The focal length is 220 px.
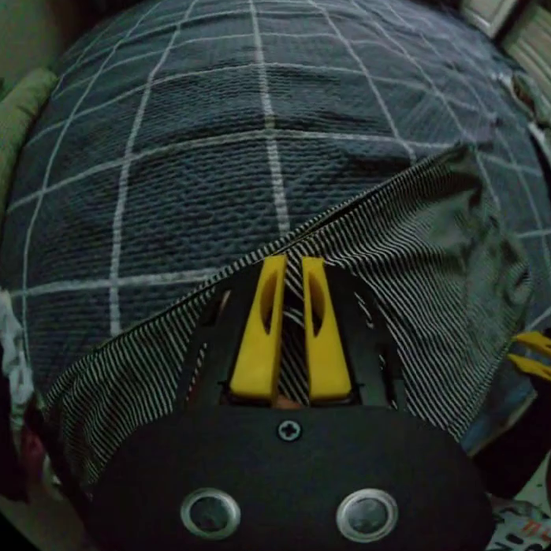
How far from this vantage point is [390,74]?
14.03 inches

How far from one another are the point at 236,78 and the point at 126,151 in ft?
0.80

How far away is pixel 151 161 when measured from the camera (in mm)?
288

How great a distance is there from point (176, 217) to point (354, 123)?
0.33 m

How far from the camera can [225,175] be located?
0.933 feet

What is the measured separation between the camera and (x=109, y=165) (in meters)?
0.29

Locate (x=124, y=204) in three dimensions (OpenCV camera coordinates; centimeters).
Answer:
(-22.7, -10.0, 27.8)

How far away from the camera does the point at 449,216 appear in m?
0.29

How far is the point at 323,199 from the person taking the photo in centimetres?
28.8

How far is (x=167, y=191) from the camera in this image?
0.923ft

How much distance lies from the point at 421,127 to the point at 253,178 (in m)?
0.37

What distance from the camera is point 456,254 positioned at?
0.28 m

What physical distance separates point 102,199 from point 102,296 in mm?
153

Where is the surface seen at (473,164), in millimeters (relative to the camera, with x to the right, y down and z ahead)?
(425, -234, 321)

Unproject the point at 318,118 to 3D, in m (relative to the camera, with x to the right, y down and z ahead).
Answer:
(0.067, -0.259, 0.308)

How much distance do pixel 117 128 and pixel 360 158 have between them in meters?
0.44

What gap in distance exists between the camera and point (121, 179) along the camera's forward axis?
0.28m

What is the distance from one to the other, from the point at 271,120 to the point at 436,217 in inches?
12.03
